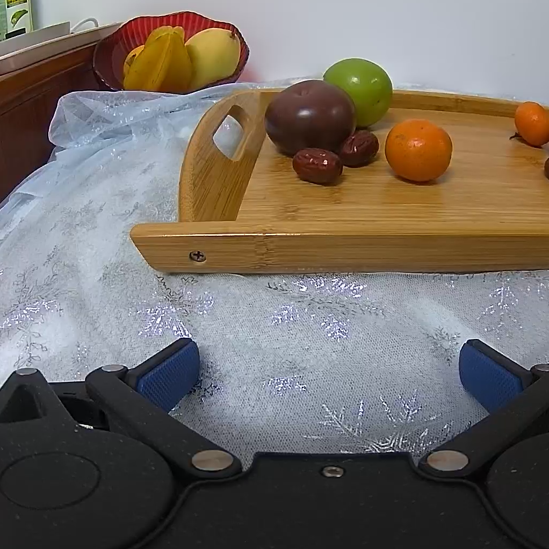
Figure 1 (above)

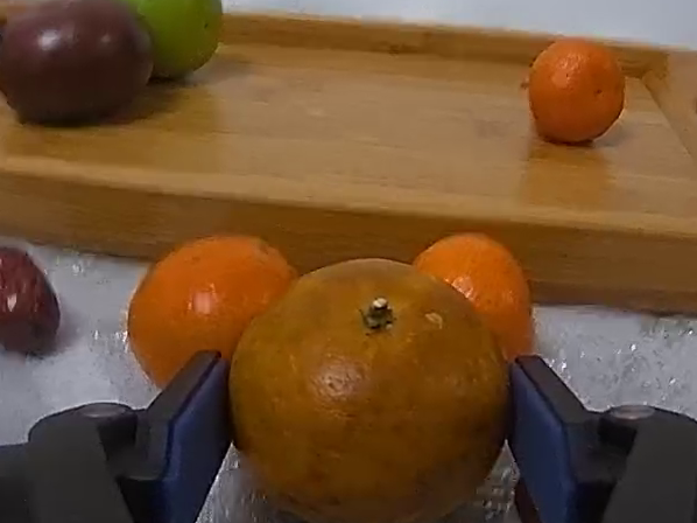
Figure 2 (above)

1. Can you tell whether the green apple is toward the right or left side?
left
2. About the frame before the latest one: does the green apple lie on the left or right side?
right
